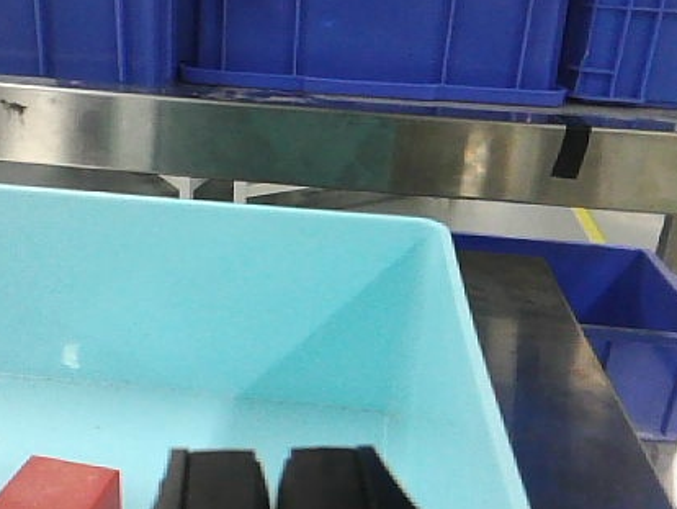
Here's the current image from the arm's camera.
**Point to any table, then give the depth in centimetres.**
(564, 475), 37.8 cm

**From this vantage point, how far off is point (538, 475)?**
37.6 cm

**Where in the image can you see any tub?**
(239, 311)

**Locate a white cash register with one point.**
I don't see a white cash register.

